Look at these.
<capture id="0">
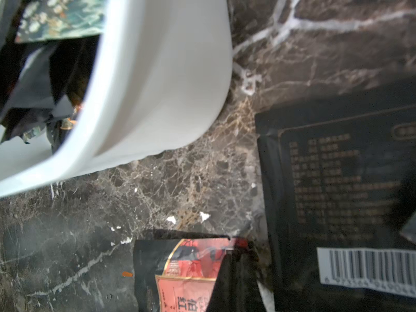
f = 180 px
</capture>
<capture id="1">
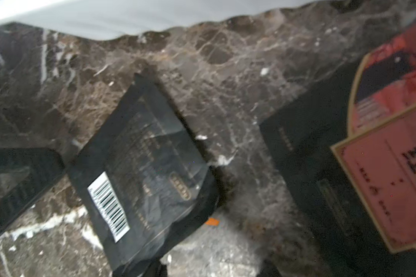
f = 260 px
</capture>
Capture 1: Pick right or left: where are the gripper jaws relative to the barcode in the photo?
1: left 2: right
2
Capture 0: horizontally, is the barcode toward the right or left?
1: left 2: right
2
